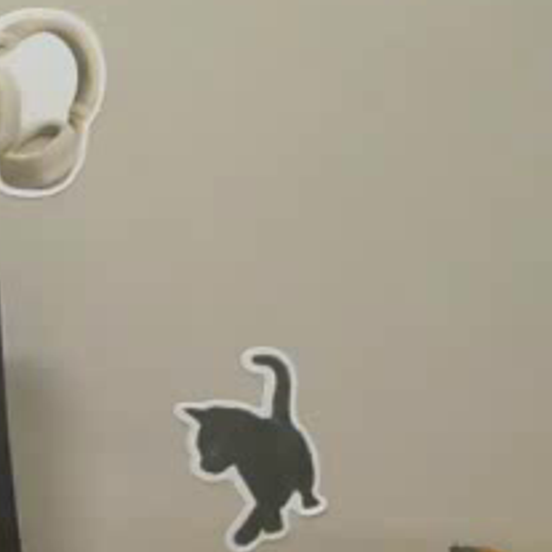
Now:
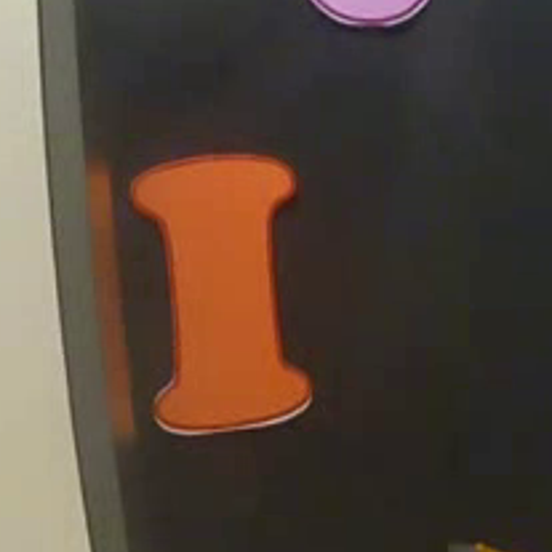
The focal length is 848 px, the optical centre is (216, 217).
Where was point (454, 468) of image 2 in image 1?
out of view
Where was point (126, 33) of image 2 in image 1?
hidden
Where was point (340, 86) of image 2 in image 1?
out of view
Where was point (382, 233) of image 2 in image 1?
out of view
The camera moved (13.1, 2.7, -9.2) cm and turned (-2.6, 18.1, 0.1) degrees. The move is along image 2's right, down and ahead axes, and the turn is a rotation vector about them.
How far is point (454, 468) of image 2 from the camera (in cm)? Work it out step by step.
In image 1: out of view, so can't triangulate
Estimated depth ≈ 87.7 cm
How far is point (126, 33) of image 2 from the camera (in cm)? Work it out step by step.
In image 1: hidden, so can't triangulate
Estimated depth ≈ 87.4 cm
